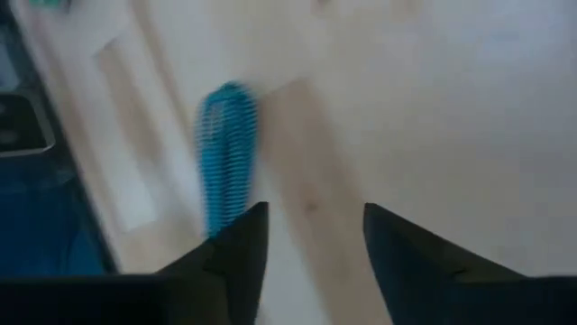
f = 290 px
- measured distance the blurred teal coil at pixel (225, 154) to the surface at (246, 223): 0.075 metres
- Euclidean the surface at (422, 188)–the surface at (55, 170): 0.263 metres
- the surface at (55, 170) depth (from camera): 0.229 metres
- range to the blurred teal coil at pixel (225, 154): 0.154 metres
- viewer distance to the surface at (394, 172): 0.124 metres
